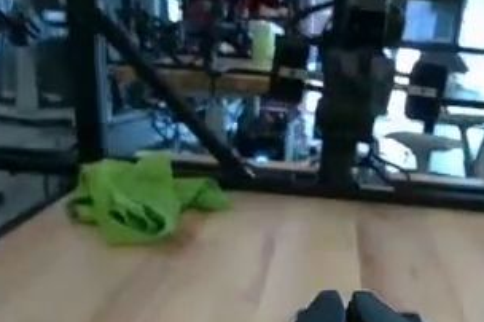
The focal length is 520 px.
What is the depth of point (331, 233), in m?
0.638
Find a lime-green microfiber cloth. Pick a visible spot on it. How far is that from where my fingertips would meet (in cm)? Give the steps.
Where the fingertips would meet: at (357, 321), depth ≈ 10.9 cm
Lime-green microfiber cloth: at (134, 198), depth ≈ 62.2 cm
Ahead = object depth − fingertip depth = 62.2 − 10.9 = 51.3 cm
Right of the fingertips ≈ -21.8 cm
Down from the fingertips ≈ -5.9 cm
Total distance = √(ahead² + right² + down²) = √(51.3² + (-21.8)² + (-5.9)²) = 56.1 cm
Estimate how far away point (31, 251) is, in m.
0.534
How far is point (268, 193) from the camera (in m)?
0.762
